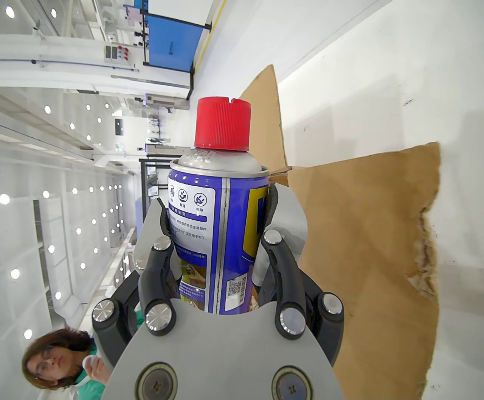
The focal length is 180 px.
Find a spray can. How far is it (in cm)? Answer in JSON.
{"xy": [222, 235], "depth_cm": 9.5}
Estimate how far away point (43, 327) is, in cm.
351.9
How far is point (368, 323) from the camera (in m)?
0.122
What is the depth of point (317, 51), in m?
1.115
